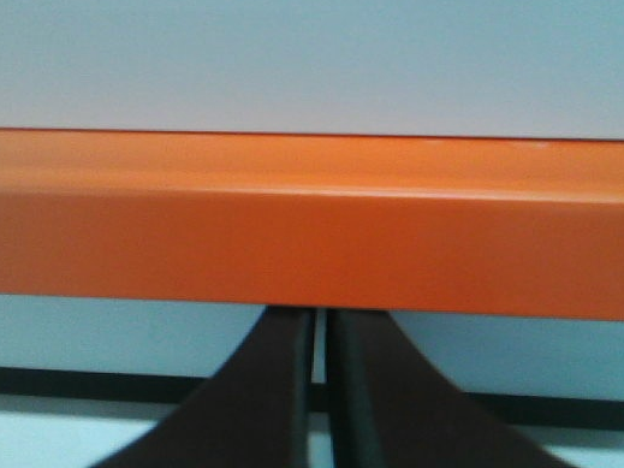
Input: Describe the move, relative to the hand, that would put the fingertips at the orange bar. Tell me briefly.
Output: 0cm left, 3cm up and 2cm back, relative to the hand.
